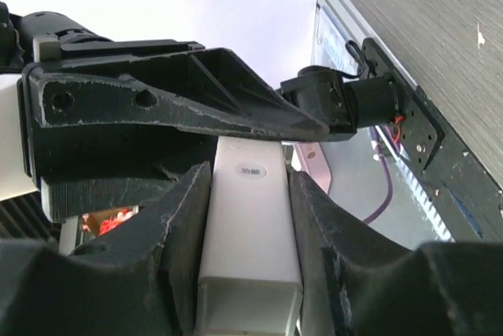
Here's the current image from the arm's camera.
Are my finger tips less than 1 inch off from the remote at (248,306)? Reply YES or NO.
NO
